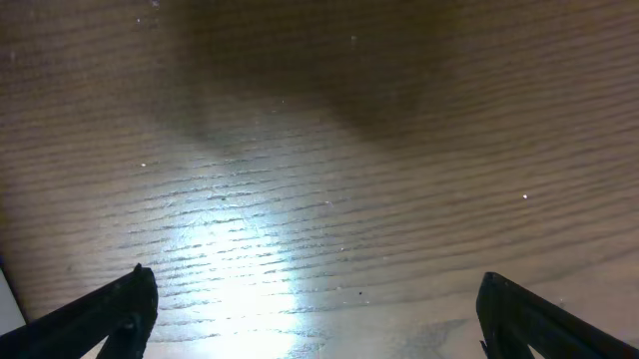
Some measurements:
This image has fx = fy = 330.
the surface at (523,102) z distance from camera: 14.6 centimetres
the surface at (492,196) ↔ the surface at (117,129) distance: 17.5 centimetres
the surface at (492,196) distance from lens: 15.7 centimetres
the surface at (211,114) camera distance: 13.9 centimetres
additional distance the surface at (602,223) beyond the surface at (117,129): 2.8 centimetres
